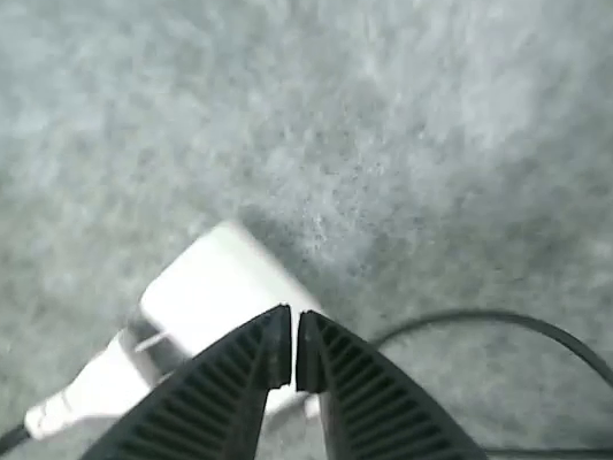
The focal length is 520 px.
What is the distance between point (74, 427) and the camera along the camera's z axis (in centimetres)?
16.7

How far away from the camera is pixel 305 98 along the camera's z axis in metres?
0.14

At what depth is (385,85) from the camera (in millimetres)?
142

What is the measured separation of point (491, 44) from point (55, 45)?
0.378 feet

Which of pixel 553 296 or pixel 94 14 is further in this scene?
pixel 553 296

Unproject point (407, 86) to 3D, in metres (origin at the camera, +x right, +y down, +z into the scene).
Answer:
(0.028, -0.039, 0.142)

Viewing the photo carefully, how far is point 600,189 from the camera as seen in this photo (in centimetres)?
15.0

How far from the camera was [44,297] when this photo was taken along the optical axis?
0.16 meters

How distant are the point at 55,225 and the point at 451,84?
0.12 metres

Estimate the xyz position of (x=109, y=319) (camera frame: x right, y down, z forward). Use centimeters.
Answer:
(-5.9, 2.7, 15.9)

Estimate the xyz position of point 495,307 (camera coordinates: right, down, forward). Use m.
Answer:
(0.059, 0.024, 0.159)

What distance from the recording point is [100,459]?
81 mm

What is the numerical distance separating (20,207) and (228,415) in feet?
0.32

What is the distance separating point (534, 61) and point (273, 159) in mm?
77

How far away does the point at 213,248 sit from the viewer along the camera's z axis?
0.15m

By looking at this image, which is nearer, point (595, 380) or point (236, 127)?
point (236, 127)

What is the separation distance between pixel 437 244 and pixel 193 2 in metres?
0.09

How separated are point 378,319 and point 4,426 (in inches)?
4.82

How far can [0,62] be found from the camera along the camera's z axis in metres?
0.14

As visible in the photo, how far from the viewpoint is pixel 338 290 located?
0.516ft
